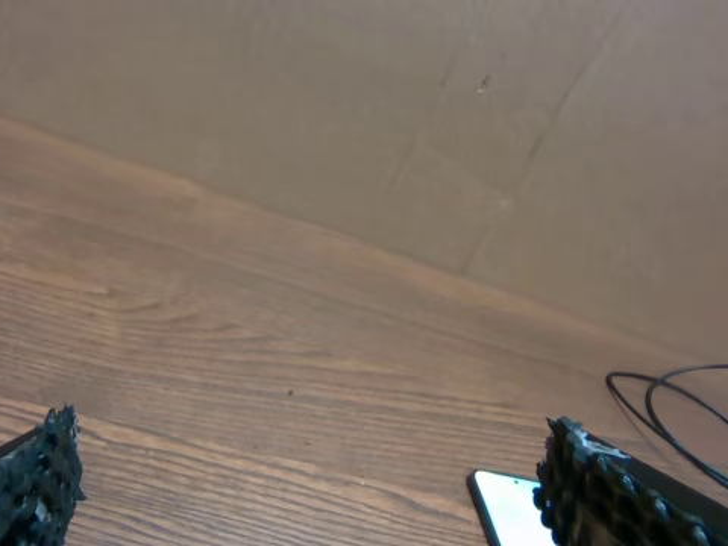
tool tip to the phone located at [505, 508]: 30 cm
